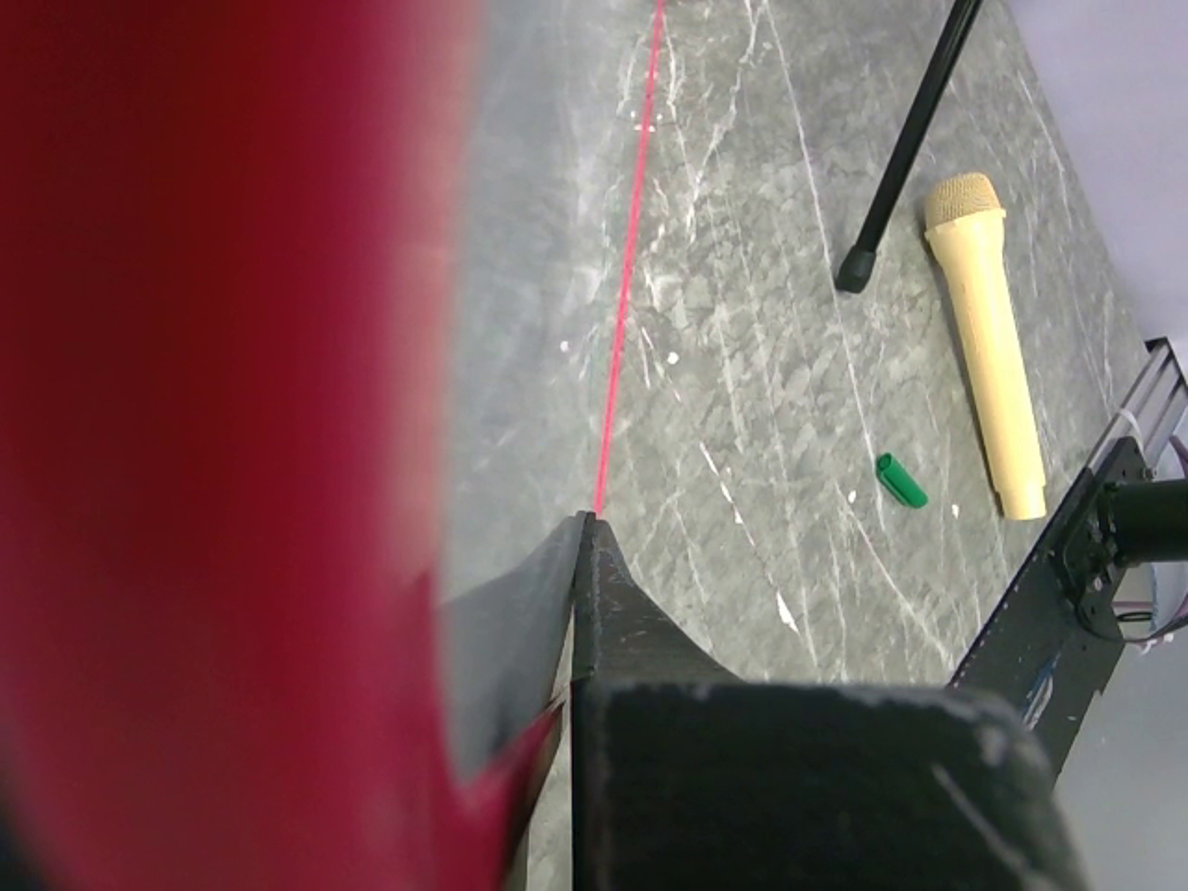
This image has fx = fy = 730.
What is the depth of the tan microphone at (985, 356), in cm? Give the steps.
Physical size ≈ 23.1 cm
Edges: (958, 177), (1010, 518)
Size in the image = sqrt((1010 - 958)^2 + (518 - 177)^2) = 345 px
Depth = focal length * physical size / size in the image = 730 * 23.1 / 345 = 48.9 cm
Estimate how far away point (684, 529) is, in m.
0.336
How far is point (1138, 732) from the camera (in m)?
0.559
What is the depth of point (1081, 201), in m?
0.686
